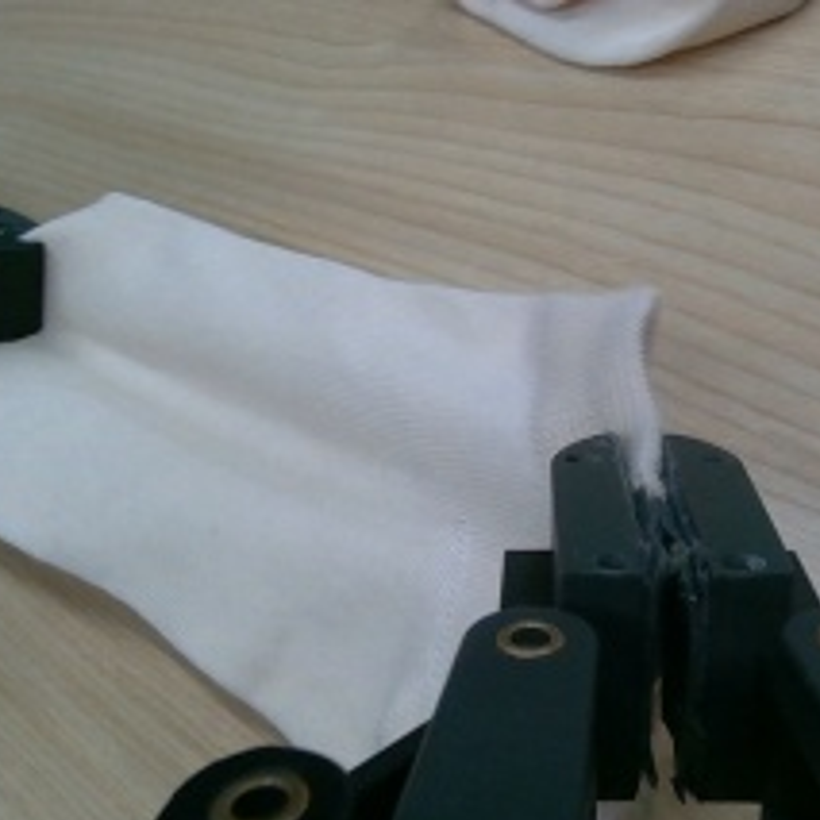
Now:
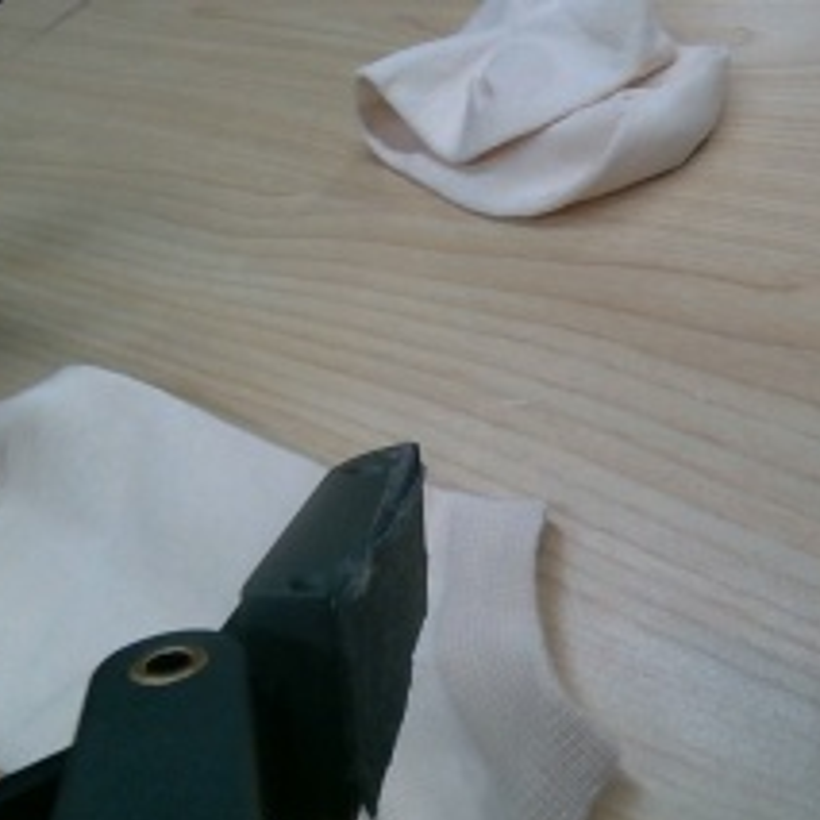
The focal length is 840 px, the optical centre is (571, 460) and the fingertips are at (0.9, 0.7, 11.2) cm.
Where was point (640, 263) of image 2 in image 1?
[752, 116]
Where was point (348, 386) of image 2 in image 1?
[436, 242]
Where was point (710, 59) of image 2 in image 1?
out of view
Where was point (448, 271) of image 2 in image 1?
[539, 124]
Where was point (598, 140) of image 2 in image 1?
out of view
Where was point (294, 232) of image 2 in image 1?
[371, 84]
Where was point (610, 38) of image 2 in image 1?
out of view
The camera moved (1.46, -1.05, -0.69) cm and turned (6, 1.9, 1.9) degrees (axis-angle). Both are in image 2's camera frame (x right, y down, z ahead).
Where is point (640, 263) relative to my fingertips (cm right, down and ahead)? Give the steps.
Same point in image 1: (752, 116)
Lens distortion: small
Without the rotation = (752, 116) rotated by (-6, -1.9, -1.9) degrees = (707, 212)
Disparity in x = 707 - 640 = 67 px
Pixels from centre = 707 - 571 = 136 px
Depth = (focal length * move right - pixels from centre * move ahead) / disparity = (840 * 1.46 - 136 * (-0.69)) / 67 = (1226.4 - (-93.84)) / 67 = 1320.24 / 67 = 19.7 cm
Right of the camera = (x - centre x) * depth / focal length = (640 - 571) * 19.7 / 840 = 1.6 cm
Down from the camera = (y - centre y) * depth / focal length = (263 - 460) * 19.7 / 840 = -4.6 cm
From the fingertips = (right, down, depth) - fingertips = (1.6, -4.6, 19.7) - (0.9, 0.7, 11.2) = (0.7, -5.3, 8.5) cm
Between the fingers? no
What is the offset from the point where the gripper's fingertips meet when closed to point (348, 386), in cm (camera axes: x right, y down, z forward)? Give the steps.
Same point in image 1: (436, 242)
Lens distortion: small
Without the rotation = (436, 242) rotated by (-6, -1.9, -1.9) degrees = (405, 338)
Disparity in x = 405 - 348 = 57 px
Pixels from centre = 405 - 571 = -166 px
Depth = (focal length * move right - pixels from centre * move ahead) / disparity = (840 * 1.46 - (-166) * (-0.69)) / 57 = (1226.4 - 114.54) / 57 = 1111.86 / 57 = 19.5 cm
Right of the camera = (x - centre x) * depth / focal length = (348 - 571) * 19.5 / 840 = -5.2 cm
Down from the camera = (y - centre y) * depth / focal length = (386 - 460) * 19.5 / 840 = -1.7 cm
From the fingertips = (right, down, depth) - fingertips = (-5.2, -1.7, 19.5) - (0.9, 0.7, 11.2) = (-6.1, -2.4, 8.3) cm
Between the fingers? no
